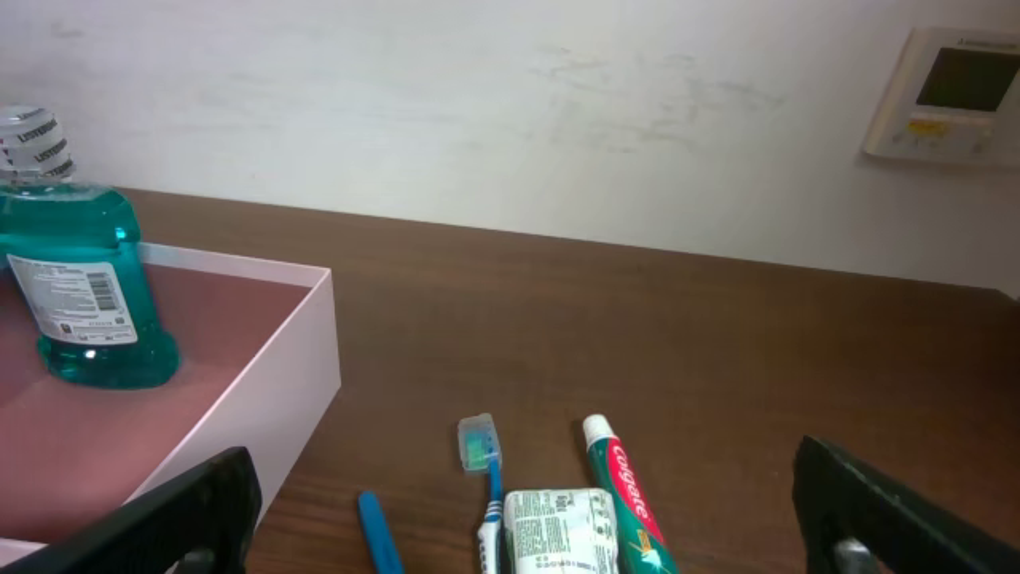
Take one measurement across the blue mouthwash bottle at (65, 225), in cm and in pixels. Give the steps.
True size ≈ 17.2 cm
Edge pixels: (29, 107), (115, 387)
Apparent size = √((115 - 29)² + (387 - 107)²) = 293 px
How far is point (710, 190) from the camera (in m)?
0.584
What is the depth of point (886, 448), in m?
0.360
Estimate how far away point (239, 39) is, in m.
0.540
